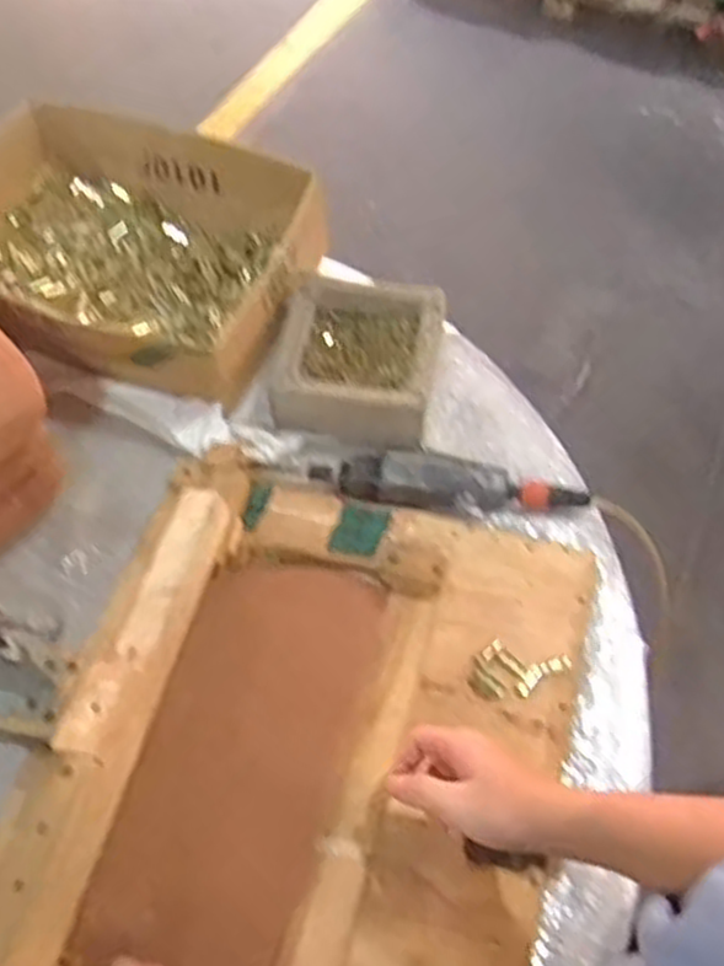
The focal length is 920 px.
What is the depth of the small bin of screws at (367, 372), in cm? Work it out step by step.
Edges: (270, 360), (437, 359)
Real size across the line of sight ≈ 18.0 cm
Size in pixels = √((437 − 270)² + (360 − 359)²) = 167 px
Distance from the camera = focal length × real size / size in pixels = 920 × 18.0 / 167 = 99.2 cm
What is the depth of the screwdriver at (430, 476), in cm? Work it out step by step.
Edges: (303, 468), (591, 500)
Real size across the line of sight ≈ 29.7 cm
Size in pixels = √((591 − 303)² + (500 − 468)²) = 290 px
Distance from the camera = focal length × real size / size in pixels = 920 × 29.7 / 290 = 94.2 cm
